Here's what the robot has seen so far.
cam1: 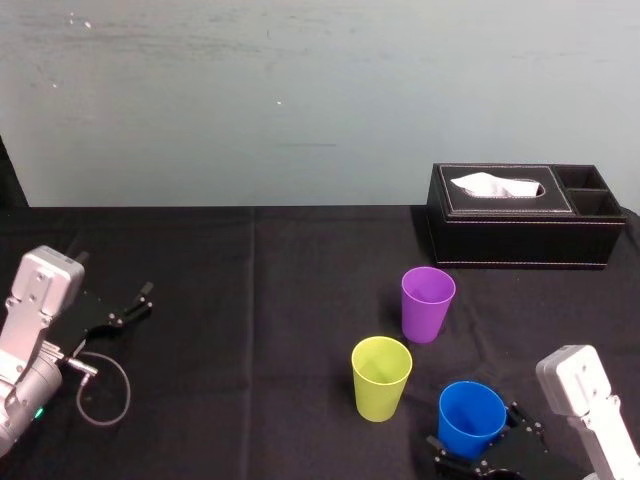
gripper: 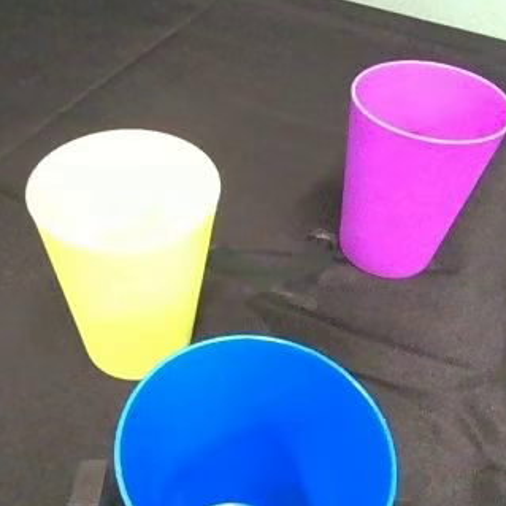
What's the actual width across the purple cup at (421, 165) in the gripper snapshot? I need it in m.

Around 0.06 m

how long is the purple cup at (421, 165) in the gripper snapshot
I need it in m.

Around 0.09 m

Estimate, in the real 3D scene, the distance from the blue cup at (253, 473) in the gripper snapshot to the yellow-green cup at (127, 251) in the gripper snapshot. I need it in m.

Around 0.08 m

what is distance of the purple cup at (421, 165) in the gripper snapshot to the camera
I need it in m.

Around 0.24 m

